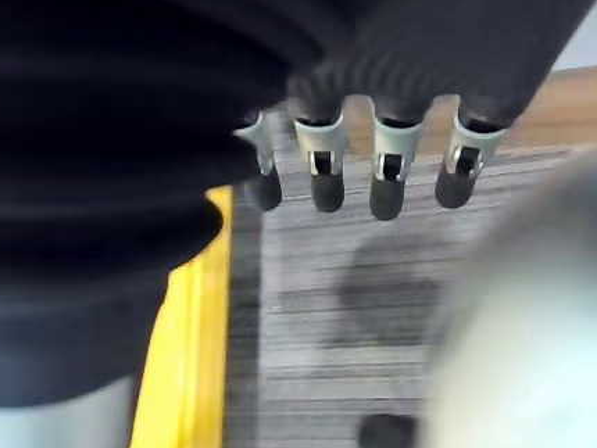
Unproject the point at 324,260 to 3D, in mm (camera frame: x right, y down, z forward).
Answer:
(37, 52, 622)

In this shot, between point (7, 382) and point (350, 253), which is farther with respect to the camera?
point (350, 253)

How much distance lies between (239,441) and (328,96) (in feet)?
1.932

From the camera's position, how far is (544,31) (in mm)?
85

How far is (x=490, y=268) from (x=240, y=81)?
9.0 cm

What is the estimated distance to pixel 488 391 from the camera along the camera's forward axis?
0.354 feet

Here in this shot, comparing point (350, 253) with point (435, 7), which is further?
point (350, 253)

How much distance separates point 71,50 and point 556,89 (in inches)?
23.13

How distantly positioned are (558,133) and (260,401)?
1.844 feet

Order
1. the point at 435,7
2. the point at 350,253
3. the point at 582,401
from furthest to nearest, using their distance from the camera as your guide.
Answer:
1. the point at 350,253
2. the point at 582,401
3. the point at 435,7

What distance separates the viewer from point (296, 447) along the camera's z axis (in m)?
0.579

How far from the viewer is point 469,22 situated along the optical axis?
0.080 m

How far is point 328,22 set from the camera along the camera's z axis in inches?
2.80

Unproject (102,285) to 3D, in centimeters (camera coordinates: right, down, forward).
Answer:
(-2.7, 0.9, 6.3)

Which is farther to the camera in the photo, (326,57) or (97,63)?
(326,57)

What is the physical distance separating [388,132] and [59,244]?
0.123 m

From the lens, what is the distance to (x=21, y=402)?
2.66 inches

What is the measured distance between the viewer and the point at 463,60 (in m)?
0.091

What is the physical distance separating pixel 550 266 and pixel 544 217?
15 mm

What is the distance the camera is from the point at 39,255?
58 mm

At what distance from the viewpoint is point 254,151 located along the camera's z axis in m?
0.078

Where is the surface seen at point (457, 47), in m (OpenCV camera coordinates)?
(0.031, -0.035, 0.086)

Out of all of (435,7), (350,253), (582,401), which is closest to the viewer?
(435,7)
